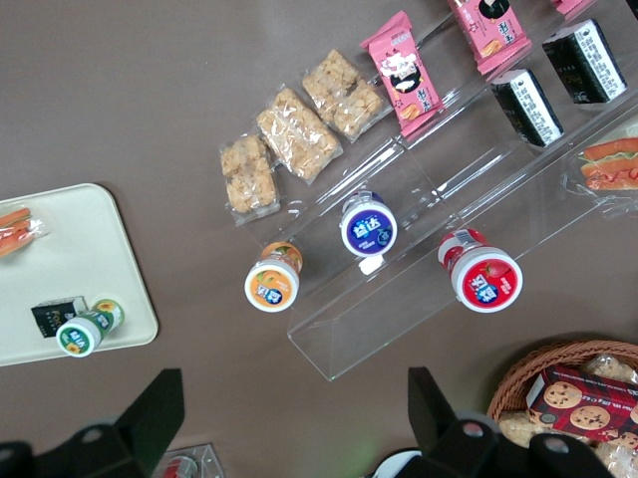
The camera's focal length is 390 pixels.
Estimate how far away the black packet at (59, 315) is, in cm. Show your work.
Actual span: about 7.9 cm
Endpoints: (36, 324), (86, 306)
Apparent span = sqrt((86 - 36)^2 + (324 - 306)^2) = 53 px
Distance = focal length * actual span / apparent span = 390 * 7.9 / 53 = 58.1 cm
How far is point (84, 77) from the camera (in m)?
0.515
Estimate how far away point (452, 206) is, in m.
0.454
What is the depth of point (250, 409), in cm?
65.7
